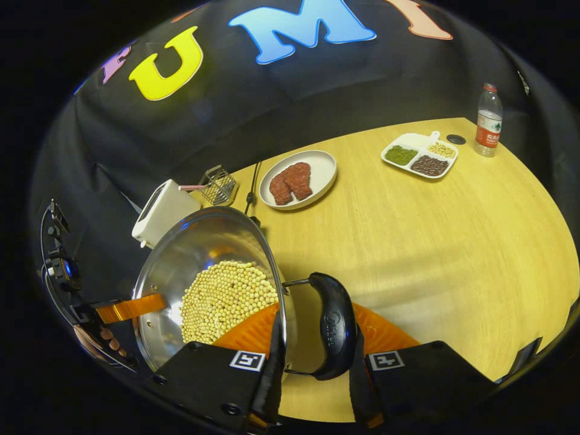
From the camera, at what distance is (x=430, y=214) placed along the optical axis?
26.7cm

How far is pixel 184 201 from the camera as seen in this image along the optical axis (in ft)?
1.866

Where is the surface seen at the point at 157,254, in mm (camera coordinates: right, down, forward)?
(-196, 58, 231)

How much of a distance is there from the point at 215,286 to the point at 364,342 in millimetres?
195

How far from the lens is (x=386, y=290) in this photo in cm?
22.9

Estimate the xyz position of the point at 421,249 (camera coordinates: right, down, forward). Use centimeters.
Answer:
(19.6, 5.5, 23.9)

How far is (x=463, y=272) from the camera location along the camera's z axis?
181 mm

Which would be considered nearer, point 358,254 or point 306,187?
point 358,254

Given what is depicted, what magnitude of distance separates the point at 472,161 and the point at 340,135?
415 millimetres

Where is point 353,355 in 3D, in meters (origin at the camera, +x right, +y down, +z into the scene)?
(0.026, 0.072, 0.064)

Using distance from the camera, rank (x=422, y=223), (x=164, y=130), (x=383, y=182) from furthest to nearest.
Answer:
(x=164, y=130) > (x=383, y=182) > (x=422, y=223)

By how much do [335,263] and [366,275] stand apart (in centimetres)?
5.9

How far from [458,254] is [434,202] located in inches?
4.81

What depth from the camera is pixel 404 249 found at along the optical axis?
0.834ft

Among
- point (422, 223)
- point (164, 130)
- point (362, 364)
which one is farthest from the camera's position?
point (164, 130)

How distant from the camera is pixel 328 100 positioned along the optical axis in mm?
474

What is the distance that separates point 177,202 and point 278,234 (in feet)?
1.227

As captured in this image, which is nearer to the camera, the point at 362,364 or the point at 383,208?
the point at 362,364

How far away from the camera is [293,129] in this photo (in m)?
0.572

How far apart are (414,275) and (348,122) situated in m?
0.536

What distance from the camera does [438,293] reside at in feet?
0.605

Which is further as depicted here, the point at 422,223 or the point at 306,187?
the point at 306,187

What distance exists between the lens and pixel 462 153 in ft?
0.991
